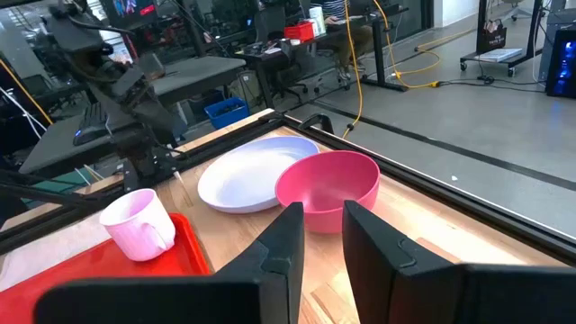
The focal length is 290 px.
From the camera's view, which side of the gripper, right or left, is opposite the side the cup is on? right
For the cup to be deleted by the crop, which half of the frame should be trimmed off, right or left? left
